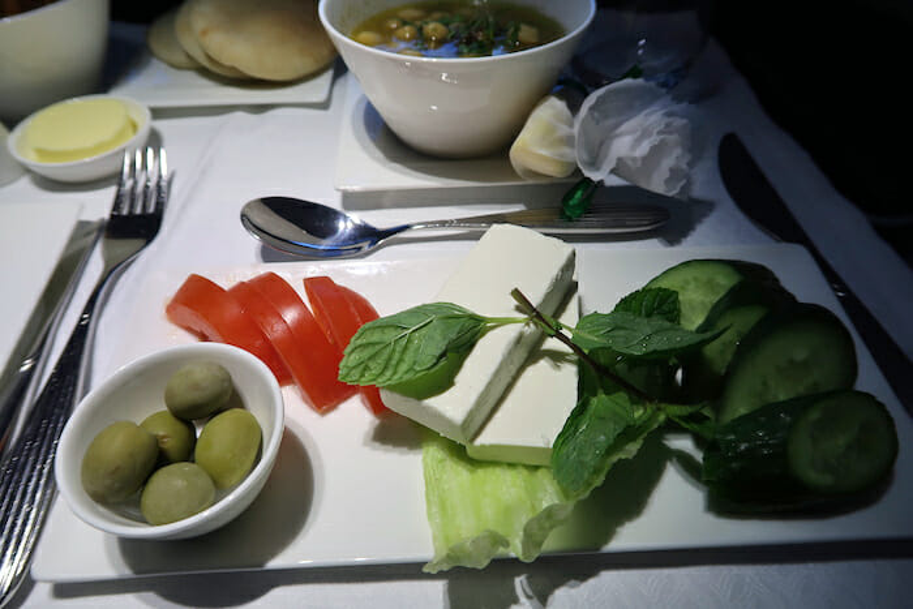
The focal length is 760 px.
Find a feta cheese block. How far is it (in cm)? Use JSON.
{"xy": [501, 342], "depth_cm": 24.3}
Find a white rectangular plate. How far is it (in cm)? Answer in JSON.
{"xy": [213, 88], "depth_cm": 42.1}
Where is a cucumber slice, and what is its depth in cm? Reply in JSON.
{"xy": [801, 455], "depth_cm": 21.3}
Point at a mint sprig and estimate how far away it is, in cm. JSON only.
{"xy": [595, 341], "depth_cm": 24.2}
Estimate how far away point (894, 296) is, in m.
0.32
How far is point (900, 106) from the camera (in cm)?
44.9
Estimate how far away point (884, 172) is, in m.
0.43
